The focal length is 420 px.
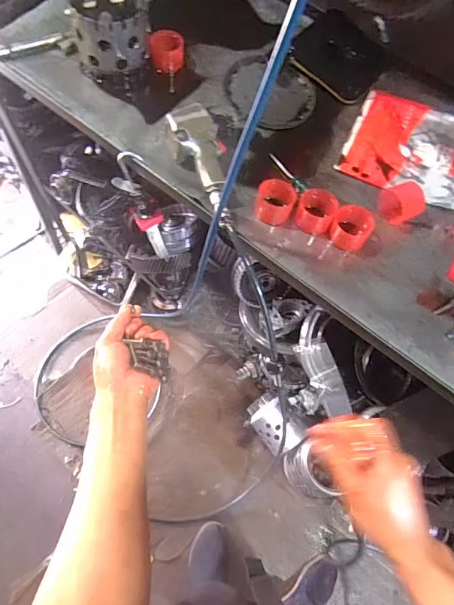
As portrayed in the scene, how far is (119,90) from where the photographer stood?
2.979 feet

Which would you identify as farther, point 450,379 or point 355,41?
point 355,41

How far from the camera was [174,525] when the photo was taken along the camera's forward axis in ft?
4.060

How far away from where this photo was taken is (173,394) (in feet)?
4.452

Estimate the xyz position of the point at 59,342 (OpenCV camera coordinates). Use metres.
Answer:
(-0.558, 0.134, 1.398)

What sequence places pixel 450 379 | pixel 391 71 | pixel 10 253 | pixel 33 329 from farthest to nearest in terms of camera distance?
pixel 10 253 → pixel 33 329 → pixel 391 71 → pixel 450 379

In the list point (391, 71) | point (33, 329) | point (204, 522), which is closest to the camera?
point (391, 71)

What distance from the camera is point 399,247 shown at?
75.0cm

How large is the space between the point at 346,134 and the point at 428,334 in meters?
0.445

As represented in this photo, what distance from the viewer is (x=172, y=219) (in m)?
1.064

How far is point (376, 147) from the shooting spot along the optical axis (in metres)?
0.844

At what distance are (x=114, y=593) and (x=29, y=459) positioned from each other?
3.535 feet

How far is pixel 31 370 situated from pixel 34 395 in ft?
0.273

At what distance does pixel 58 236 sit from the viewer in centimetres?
148.7

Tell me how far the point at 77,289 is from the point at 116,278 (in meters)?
0.139

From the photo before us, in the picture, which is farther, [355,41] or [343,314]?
[355,41]

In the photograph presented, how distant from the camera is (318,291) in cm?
67.9

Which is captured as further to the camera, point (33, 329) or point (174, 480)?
point (33, 329)

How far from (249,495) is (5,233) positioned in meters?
1.381

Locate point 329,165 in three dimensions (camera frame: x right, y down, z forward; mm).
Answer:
(202, -269, 823)

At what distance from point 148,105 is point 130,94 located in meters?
0.054

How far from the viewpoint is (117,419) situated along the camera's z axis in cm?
45.4

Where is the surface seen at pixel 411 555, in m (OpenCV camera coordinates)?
(0.172, 0.236, 0.391)
